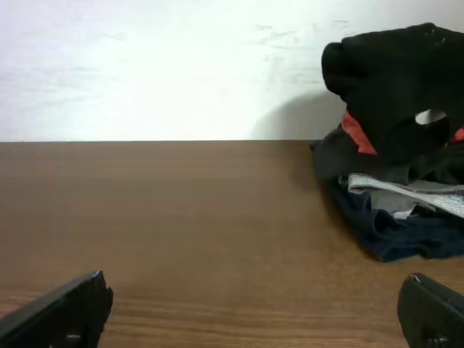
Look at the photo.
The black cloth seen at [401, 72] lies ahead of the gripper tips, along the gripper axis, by 27 centimeters.
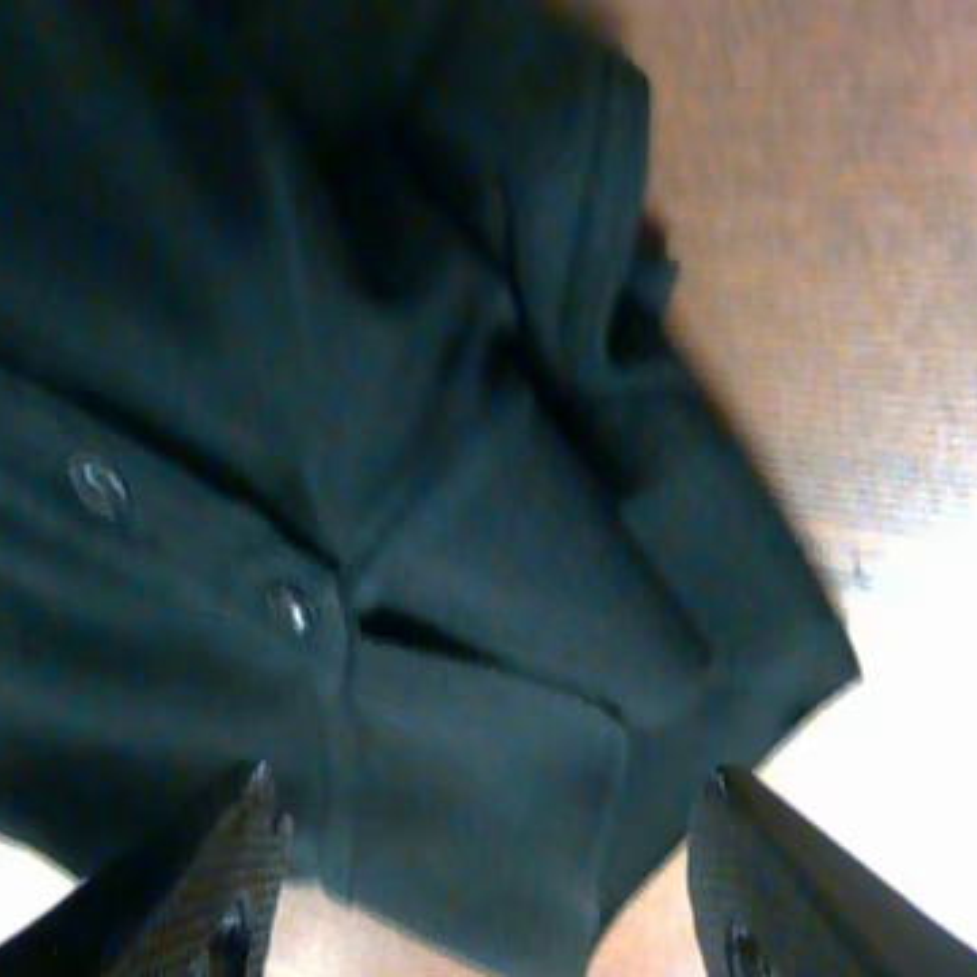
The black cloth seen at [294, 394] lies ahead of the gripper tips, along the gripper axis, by 10 centimeters.
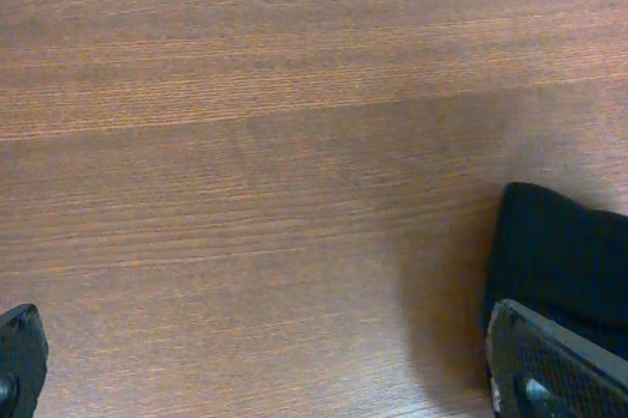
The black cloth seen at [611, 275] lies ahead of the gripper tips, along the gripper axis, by 15 centimeters.
